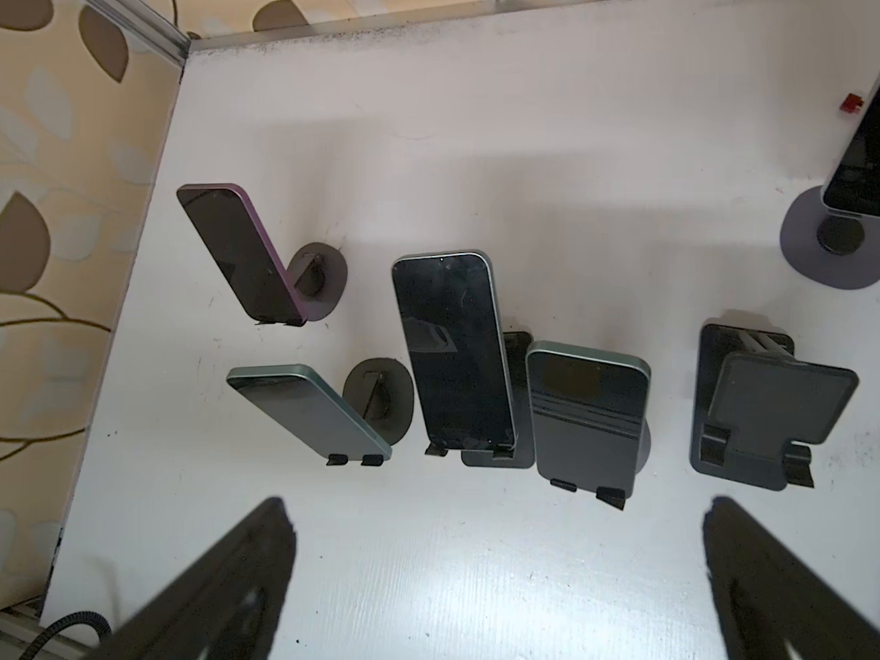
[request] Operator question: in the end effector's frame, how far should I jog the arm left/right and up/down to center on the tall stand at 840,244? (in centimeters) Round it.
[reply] right 29 centimeters, down 6 centimeters
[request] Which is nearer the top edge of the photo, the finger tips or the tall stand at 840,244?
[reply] the tall stand at 840,244
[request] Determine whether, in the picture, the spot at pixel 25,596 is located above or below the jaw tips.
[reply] below
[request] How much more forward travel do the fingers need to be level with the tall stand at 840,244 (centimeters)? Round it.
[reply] approx. 27 centimeters
